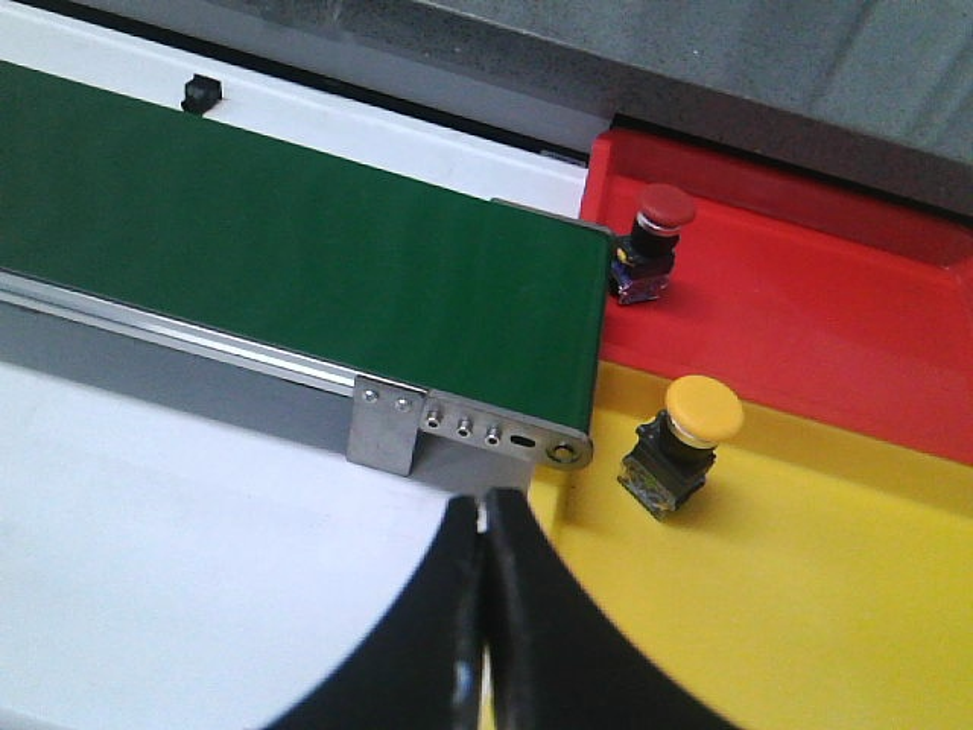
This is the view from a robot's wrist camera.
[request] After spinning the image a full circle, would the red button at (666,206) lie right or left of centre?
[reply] right
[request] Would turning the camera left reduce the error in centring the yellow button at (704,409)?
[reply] no
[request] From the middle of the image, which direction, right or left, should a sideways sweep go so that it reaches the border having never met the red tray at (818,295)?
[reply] left
